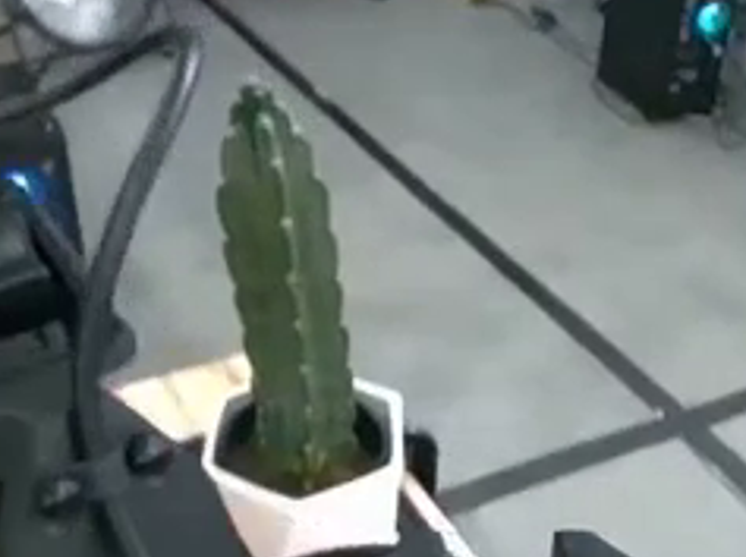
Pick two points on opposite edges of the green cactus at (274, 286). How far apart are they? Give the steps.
Actual span ≈ 25.9 cm
Opposite edges: (247, 86), (303, 494)
Span in the image = √((303 − 247)² + (494 − 86)²) = 412 px
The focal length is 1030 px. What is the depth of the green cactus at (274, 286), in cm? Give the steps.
Depth = focal length × actual span / span in the image = 1030 × 25.9 / 412 = 64.8 cm
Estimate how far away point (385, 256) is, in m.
2.888
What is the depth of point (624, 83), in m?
3.838
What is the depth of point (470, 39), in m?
4.272
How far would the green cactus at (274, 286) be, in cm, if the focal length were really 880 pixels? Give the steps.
Depth = focal length × actual span / span in the image = 880 × 25.9 / 412 = 55.3 cm
